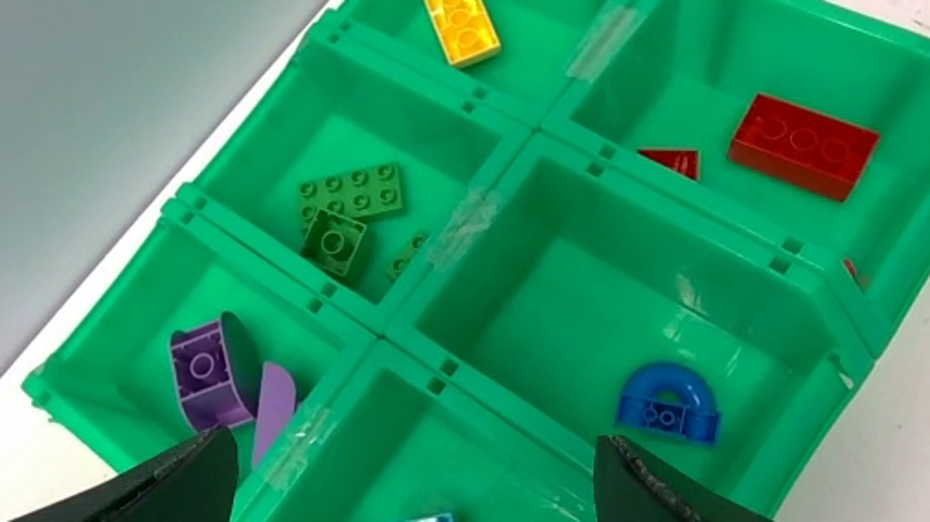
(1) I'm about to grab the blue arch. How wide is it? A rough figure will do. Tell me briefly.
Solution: 2 inches, roughly.
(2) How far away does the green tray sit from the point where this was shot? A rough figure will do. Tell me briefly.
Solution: About 13 inches.
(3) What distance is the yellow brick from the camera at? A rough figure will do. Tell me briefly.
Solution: Somewhere near 17 inches.
